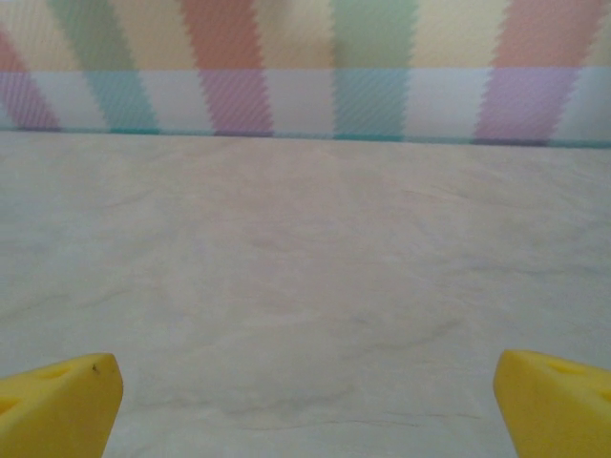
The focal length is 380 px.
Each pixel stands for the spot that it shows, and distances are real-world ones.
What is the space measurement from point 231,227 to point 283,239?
0.188 feet

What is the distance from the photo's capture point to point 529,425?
0.08m

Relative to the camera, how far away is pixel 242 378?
27.1cm

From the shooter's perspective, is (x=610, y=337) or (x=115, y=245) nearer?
(x=610, y=337)

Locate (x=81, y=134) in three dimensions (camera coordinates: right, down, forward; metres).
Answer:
(-0.345, -0.151, 0.584)

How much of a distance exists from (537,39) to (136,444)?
19.92 inches

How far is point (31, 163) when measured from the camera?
1.662 feet

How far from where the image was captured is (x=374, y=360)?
0.27 m

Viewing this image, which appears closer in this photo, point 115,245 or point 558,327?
point 558,327

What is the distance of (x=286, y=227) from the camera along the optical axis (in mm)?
376

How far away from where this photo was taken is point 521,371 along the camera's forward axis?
83 millimetres

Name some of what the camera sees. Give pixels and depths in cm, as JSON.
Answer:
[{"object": "back wall", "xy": [305, 67], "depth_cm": 44.7}]

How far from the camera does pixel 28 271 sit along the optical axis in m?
0.36

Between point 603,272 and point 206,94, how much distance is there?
0.47 metres

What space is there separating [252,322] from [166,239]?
0.455ft

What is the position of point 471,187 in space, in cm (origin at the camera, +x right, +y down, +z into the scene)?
(17.9, -4.5, 39.3)

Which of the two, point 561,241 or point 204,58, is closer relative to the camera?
point 561,241

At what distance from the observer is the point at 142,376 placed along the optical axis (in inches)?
11.00
